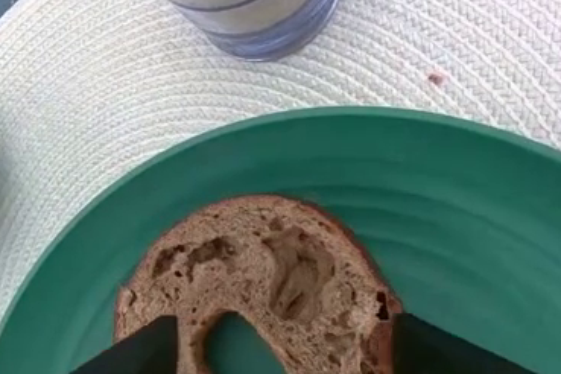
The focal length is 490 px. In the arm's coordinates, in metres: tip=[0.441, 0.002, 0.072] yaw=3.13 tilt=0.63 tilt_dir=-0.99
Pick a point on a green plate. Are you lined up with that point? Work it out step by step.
Green plate: pixel (537, 233)
Where the gripper would land if it went straight down: (320, 328)
Error right in the picture ≈ 0.062 m
Error up in the picture ≈ 0.027 m
Picture right, in the arm's axes = (cos(yaw), sin(yaw)) = (cos(3.13), sin(3.13)) = (-1.000, 0.012)
Picture up, in the arm's axes = (-sin(yaw), cos(yaw)) = (-0.012, -1.000)
Move = error right × picture right + error up × picture up = 0.062 × (-1.000, 0.012) + 0.027 × (-0.012, -1.000) = (-0.062, -0.026) m
New position = tip + move = (0.441, 0.002) + (-0.062, -0.026) = (0.379, -0.024) m
Distance to move = √((-0.062)² + (-0.026)²) = 0.067 m
Lined up (within 0.02 m)? 0.067 ≥ 0.02, so no
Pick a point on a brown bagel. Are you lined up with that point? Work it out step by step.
Brown bagel: pixel (263, 338)
Where the gripper would land if it went straight down: (320, 328)
Error right in the picture ≈ -0.019 m
Error up in the picture ≈ -0.003 m
Picture right, in the arm's axes = (cos(yaw), sin(yaw)) = (cos(3.13), sin(3.13)) = (-1.000, 0.012)
Picture up, in the arm's axes = (-sin(yaw), cos(yaw)) = (-0.012, -1.000)
Move = error right × picture right + error up × picture up = -0.019 × (-1.000, 0.012) + (-0.003) × (-0.012, -1.000) = (0.019, 0.003) m
New position = tip + move = (0.441, 0.002) + (0.019, 0.003) = (0.460, 0.005) m
Distance to move = √(0.019² + 0.003²) = 0.019 m
Lined up (within 0.02 m)? 0.019 < 0.02, so yes
